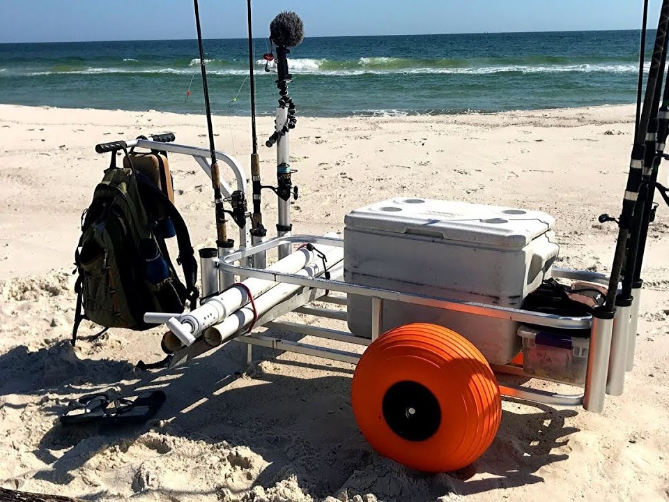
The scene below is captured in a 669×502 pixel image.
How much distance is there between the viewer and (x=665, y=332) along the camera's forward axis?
15.4 ft

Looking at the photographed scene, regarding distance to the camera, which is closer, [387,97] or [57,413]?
[57,413]

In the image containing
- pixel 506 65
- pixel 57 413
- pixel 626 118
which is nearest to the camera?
pixel 57 413

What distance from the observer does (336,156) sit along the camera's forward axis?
10006 mm

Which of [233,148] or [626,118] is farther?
[626,118]

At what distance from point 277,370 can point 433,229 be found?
62.1 inches

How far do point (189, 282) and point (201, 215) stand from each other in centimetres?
336

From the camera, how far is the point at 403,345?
313 cm

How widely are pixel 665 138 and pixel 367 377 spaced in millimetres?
1615

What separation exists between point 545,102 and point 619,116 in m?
6.57

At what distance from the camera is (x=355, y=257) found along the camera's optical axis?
368cm

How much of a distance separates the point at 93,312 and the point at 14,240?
3175 mm

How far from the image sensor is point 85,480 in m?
3.41

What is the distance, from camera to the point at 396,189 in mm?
8349

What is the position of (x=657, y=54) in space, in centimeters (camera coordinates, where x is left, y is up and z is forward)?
(-124, 75, 279)

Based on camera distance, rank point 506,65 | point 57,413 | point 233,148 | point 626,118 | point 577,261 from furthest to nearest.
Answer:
point 506,65 → point 626,118 → point 233,148 → point 577,261 → point 57,413

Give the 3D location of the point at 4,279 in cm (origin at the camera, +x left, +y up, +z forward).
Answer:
(256, -22, 592)

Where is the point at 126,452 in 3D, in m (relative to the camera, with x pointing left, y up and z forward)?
(1.00, -0.97, 3.64)

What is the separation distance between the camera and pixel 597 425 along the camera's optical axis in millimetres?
3685

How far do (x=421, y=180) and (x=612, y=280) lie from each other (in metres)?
5.70

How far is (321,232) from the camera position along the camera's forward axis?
7.06m

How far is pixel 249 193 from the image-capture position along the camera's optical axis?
8.21 meters
